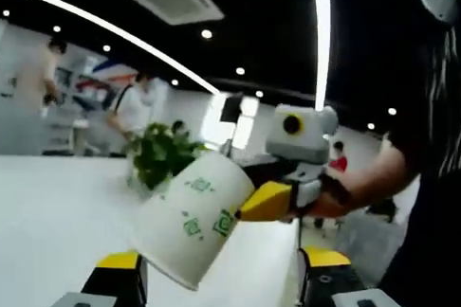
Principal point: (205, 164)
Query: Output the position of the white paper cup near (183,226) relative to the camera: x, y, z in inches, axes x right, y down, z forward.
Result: (-0.8, 1.4, 4.4)
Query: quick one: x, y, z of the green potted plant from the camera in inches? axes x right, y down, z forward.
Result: (-7.7, -1.8, 27.8)
